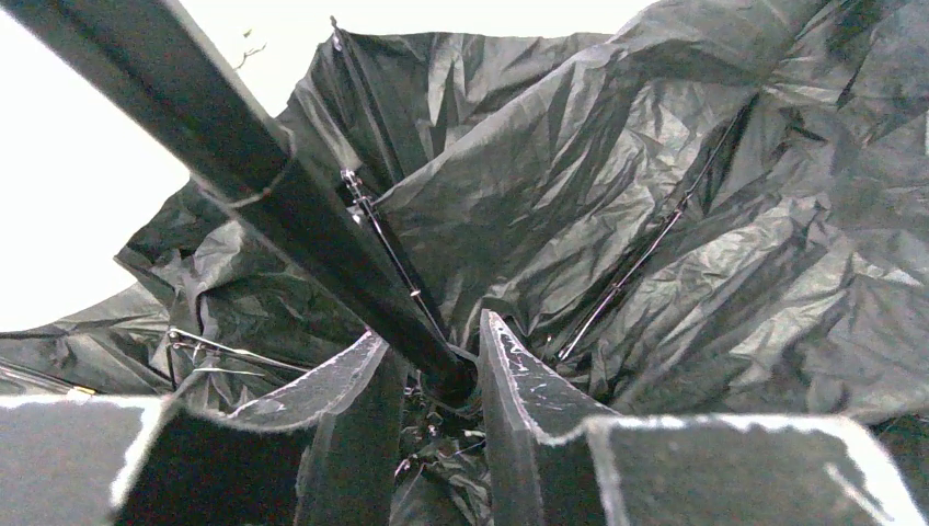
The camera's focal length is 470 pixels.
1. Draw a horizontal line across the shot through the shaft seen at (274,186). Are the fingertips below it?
Yes.
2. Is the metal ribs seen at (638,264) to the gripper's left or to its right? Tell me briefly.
Right for the metal ribs seen at (638,264).
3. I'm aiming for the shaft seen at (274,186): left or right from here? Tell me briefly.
The answer is left.
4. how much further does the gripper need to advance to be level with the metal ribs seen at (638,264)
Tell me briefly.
3.5 inches in the pointing direction.
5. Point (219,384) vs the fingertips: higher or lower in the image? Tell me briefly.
In the image, point (219,384) appears lower than the fingertips.
